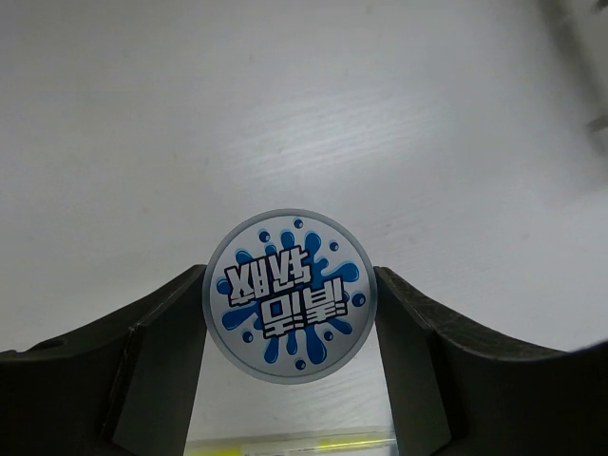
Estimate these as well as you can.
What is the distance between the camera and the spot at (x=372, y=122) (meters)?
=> 0.245 meters.
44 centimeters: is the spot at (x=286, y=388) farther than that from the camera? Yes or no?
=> No.
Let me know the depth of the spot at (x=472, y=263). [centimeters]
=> 25.7 centimeters.
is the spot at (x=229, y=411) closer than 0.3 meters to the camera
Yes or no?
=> Yes.
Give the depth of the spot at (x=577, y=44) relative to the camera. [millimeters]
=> 265 millimeters.
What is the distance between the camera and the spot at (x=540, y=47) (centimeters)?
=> 26.3 centimeters.
